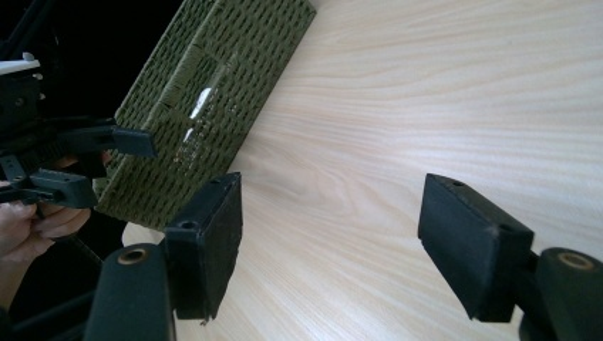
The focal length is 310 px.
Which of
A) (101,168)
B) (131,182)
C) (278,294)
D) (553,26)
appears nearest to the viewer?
(553,26)

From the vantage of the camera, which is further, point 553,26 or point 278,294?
point 278,294

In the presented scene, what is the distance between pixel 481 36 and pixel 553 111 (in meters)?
0.09

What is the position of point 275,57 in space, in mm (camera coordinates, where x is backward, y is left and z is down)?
(-431, 36, -158)

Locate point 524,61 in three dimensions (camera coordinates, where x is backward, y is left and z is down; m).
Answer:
(-0.206, -0.150, -0.073)

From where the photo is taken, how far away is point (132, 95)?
0.56 m

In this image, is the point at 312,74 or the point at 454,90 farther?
the point at 312,74

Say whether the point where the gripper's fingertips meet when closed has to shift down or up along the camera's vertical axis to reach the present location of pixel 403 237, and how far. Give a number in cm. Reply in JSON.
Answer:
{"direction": "down", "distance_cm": 4.0}

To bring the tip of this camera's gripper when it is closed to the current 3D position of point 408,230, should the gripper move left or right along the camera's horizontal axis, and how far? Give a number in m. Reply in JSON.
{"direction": "right", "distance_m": 0.065}

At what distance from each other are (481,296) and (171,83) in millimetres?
376

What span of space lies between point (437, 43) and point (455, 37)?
0.02 meters

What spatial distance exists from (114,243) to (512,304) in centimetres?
134.9

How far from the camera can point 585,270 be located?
60 mm

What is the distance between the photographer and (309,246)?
268 mm

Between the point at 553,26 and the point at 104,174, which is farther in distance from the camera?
the point at 104,174

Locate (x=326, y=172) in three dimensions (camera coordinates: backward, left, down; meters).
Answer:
(-0.292, -0.024, 0.002)

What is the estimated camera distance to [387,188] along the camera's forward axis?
9.40 inches

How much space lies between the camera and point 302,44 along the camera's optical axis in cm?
43.9

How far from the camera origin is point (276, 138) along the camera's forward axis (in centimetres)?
37.9

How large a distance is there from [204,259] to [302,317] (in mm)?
201

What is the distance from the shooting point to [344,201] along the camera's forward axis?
0.861ft

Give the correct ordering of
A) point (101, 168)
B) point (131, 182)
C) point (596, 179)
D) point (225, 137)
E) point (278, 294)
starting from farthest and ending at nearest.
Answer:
point (225, 137) → point (131, 182) → point (101, 168) → point (278, 294) → point (596, 179)

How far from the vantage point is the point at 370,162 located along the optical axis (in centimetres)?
26.1

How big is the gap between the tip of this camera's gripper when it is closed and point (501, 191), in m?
0.13

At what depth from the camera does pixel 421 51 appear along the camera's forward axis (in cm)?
27.3

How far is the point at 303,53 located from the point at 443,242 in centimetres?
38.5

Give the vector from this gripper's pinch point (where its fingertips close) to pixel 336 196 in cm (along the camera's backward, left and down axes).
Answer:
(-15.9, -2.2, 1.7)
